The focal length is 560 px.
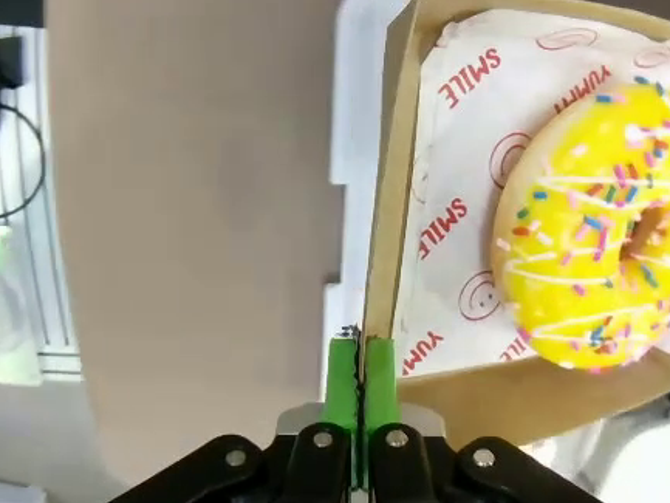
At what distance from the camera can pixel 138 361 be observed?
0.558 meters

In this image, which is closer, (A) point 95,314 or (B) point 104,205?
(B) point 104,205

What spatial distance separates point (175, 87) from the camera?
0.459 metres

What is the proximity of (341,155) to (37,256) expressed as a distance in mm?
425

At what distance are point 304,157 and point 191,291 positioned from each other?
0.171 metres

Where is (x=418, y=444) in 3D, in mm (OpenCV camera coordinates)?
(16, 36, 100)

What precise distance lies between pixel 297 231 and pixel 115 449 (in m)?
0.345

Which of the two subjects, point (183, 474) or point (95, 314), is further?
point (95, 314)

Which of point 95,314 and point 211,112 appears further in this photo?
point 95,314

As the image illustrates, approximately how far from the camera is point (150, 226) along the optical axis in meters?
0.505

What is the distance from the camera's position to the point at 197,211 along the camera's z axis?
0.505m

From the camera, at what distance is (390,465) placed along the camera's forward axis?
0.310ft

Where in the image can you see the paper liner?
(452,231)

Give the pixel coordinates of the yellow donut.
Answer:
[615,228]

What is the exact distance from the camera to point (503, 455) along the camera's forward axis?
0.097 meters

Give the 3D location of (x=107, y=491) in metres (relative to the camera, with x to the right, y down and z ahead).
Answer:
(-0.806, 0.864, 1.779)

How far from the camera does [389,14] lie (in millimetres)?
444

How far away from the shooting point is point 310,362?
58.6cm

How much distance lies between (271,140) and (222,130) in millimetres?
45

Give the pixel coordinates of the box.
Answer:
(393,191)
